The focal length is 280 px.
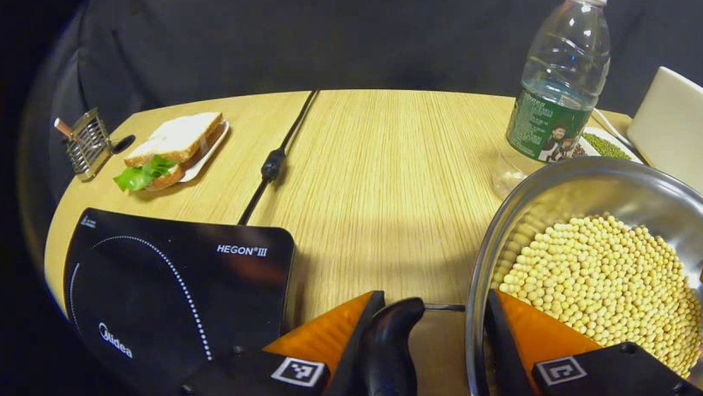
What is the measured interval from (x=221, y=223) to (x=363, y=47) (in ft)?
1.227

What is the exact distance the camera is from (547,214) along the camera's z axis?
0.157 m

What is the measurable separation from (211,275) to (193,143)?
197mm

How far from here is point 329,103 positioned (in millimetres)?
390

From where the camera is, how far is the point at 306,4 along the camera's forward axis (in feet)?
1.099

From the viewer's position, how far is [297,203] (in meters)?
0.243

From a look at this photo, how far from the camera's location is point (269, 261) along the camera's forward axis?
0.154 m

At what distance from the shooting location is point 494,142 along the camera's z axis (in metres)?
0.287

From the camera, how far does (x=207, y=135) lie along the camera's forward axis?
0.301 meters

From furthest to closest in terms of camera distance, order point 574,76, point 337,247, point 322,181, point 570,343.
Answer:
point 322,181 > point 337,247 > point 574,76 > point 570,343

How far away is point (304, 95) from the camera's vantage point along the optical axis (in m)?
0.423

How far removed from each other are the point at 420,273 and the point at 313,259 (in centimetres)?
7.8

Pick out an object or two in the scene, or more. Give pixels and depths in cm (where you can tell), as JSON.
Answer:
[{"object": "induction cooktop", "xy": [171, 285]}, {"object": "soybeans", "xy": [608, 290], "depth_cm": 11.9}]

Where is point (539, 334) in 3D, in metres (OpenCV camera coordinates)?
(0.071, 0.068, 0.080)

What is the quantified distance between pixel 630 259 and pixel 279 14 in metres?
0.582

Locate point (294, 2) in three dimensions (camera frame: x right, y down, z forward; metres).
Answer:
(-0.123, -0.346, 0.331)

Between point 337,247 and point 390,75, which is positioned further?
point 390,75

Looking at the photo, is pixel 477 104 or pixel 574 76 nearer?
pixel 574 76
